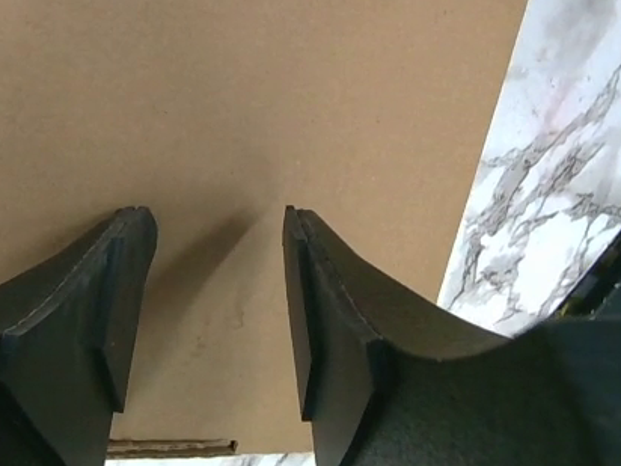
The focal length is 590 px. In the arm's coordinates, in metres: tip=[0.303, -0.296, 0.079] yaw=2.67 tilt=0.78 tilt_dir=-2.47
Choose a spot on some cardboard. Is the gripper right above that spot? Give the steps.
Cardboard: at (214, 3)
Going straight down, the gripper lands at: (200, 213)
Error right in the picture ~ 0.004 m
Error up in the picture ~ 0.054 m
Picture right, in the arm's axes = (cos(yaw), sin(yaw)) = (cos(2.67), sin(2.67)) = (-0.891, 0.454)
Picture up, in the arm's axes = (-sin(yaw), cos(yaw)) = (-0.454, -0.891)
Move = error right * picture right + error up * picture up = 0.004 * (-0.891, 0.454) + 0.054 * (-0.454, -0.891) = (-0.028, -0.046) m
Target = tip + move = (0.303, -0.296) + (-0.028, -0.046) = (0.275, -0.342) m
Distance to move = sqrt((-0.028)**2 + (-0.046)**2) = 0.054 m
Lined up (within 0.02 m)? 0.054 >= 0.02, so no
